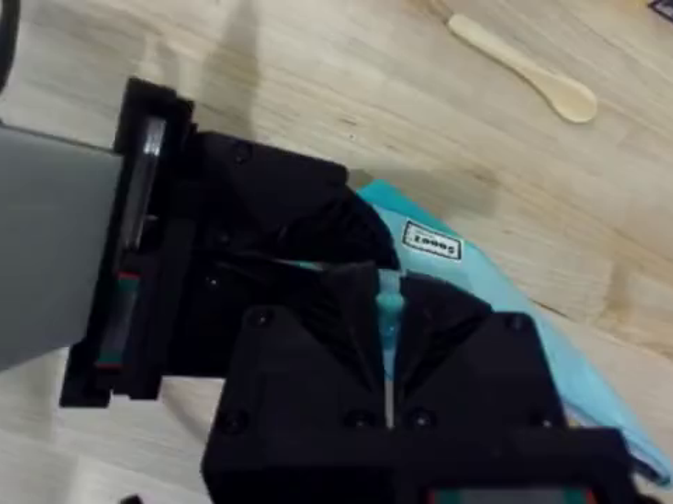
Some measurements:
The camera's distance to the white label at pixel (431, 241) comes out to 234 mm.
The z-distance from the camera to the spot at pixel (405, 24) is 310 mm.
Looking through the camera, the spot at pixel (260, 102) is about 306 mm away.
